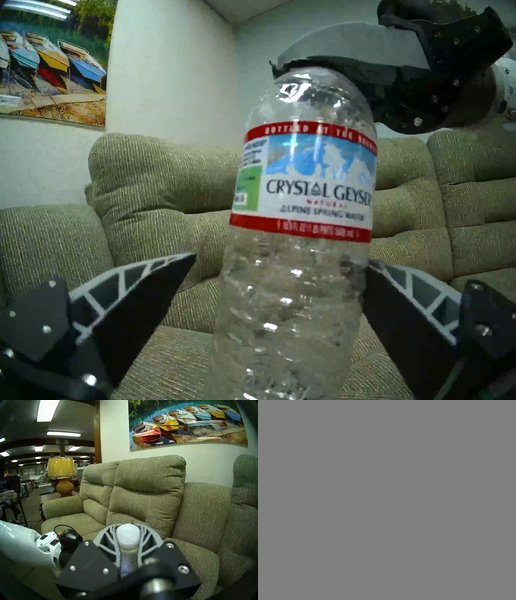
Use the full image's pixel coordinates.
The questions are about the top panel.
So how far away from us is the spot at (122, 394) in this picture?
~23.4cm
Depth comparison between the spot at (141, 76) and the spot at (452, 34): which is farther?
the spot at (141, 76)
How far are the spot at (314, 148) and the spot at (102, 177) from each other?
~65.9cm
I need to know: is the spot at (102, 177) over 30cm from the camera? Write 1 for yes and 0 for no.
1
